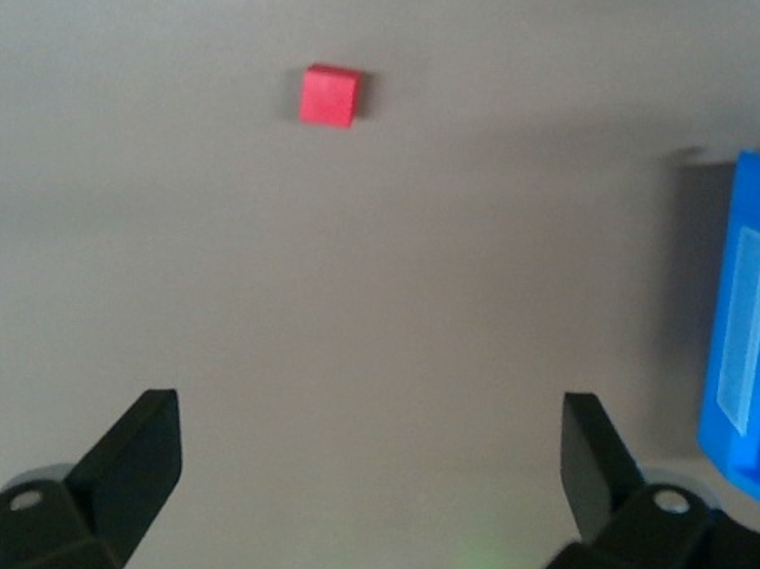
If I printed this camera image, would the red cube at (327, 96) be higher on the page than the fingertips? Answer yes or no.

Yes

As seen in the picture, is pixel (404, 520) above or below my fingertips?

Below

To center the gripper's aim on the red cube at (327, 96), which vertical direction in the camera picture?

up

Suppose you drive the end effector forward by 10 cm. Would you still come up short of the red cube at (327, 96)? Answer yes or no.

Yes

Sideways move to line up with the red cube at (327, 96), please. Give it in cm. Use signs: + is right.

-4.5

